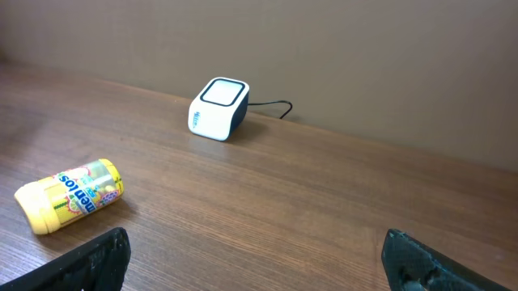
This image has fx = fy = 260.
How far is the pale yellow container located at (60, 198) from my fingertips in inches? 10.8 inches.
